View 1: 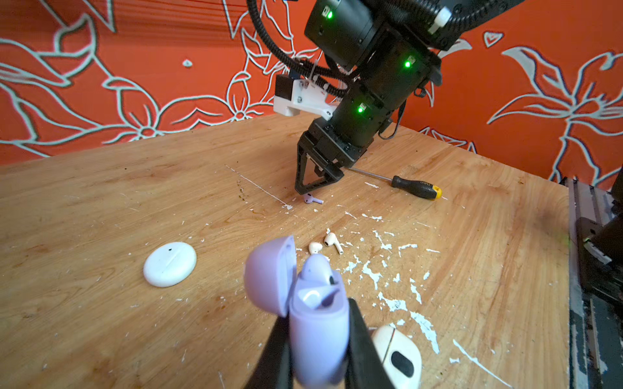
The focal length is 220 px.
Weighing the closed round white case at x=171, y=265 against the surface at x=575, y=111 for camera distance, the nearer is the closed round white case at x=171, y=265.
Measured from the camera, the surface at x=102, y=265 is 9.7 inches away.
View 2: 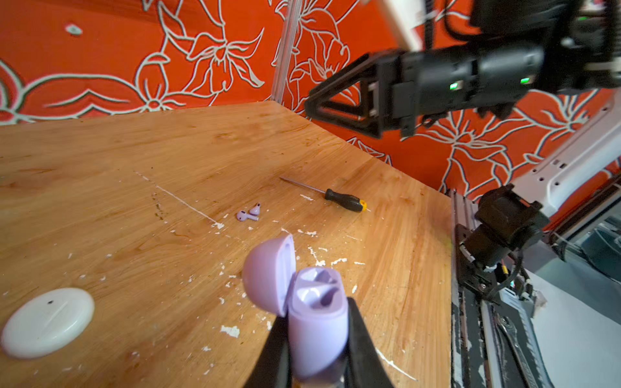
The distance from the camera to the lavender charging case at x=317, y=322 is 2.6 inches.
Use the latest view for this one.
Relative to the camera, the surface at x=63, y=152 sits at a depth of 13.3 inches.
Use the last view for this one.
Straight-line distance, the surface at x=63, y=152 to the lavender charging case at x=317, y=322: 19.1 inches.
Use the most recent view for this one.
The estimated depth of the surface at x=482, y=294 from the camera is 14.8 inches.
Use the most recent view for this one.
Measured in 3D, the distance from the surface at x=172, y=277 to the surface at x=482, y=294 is 18.7 inches.
